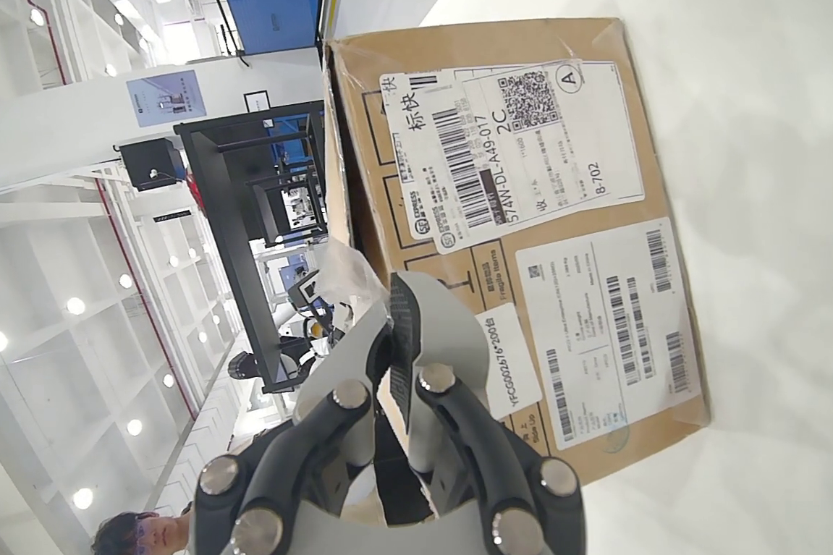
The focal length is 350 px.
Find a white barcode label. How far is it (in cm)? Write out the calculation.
Location: (599, 305)
Opposite edges: (591, 234), (632, 422)
Size in pixels = sqrt((632 - 591)^2 + (422 - 234)^2) = 192 px
Actual size: about 10.0 cm
Depth = focal length * actual size / size in pixels = 350 * 10.0 / 192 = 18.2 cm
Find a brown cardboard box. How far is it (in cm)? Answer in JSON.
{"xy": [365, 192], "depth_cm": 15.3}
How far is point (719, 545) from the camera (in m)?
0.195
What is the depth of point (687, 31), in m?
0.141
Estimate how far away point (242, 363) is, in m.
1.963
